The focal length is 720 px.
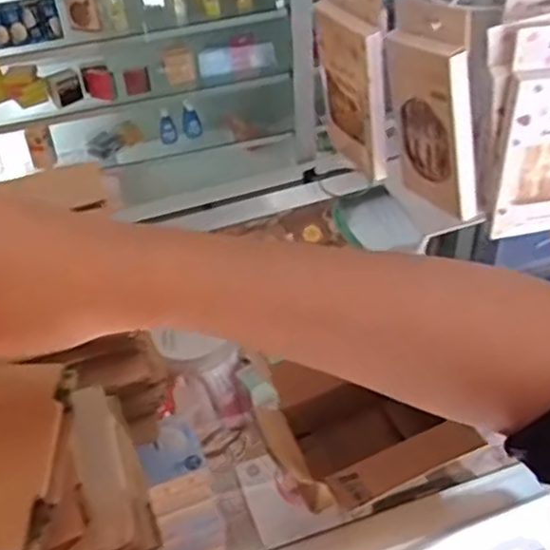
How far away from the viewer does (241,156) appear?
7.115 ft

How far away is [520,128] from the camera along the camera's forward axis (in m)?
0.446

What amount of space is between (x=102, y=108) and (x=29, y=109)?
193 mm

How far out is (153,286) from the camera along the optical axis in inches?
11.26

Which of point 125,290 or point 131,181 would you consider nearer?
point 125,290

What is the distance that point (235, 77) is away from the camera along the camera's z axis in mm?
2156

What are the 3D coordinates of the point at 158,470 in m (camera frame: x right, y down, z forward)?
(-0.095, 0.158, 0.581)

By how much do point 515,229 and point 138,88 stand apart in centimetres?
161.2

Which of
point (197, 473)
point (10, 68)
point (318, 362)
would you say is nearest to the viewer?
point (318, 362)

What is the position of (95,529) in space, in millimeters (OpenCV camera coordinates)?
(-94, 133, 373)

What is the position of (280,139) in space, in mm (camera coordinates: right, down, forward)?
(17, -439, 2323)

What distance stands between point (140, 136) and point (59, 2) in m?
0.429

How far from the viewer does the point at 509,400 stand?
0.331m

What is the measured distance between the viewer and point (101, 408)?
416mm

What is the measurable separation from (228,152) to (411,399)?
1.850 meters

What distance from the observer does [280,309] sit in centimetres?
29.9

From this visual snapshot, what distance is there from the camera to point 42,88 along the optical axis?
6.217 feet

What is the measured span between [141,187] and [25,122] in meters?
0.367

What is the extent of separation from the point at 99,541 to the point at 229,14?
5.830 feet

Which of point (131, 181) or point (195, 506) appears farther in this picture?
point (131, 181)

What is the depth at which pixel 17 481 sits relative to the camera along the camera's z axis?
1.064 feet

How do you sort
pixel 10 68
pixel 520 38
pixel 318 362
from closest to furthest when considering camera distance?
1. pixel 318 362
2. pixel 520 38
3. pixel 10 68
